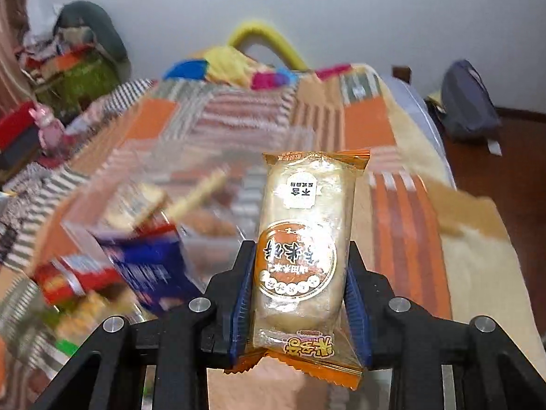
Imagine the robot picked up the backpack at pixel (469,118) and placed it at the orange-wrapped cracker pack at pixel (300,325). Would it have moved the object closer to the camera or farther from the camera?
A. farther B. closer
B. closer
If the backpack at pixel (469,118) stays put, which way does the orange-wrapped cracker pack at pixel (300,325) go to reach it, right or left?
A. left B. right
B. right
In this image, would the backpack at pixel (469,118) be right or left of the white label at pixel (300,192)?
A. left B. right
B. right
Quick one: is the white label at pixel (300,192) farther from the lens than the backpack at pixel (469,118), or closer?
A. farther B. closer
B. closer
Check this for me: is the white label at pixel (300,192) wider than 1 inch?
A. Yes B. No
B. No
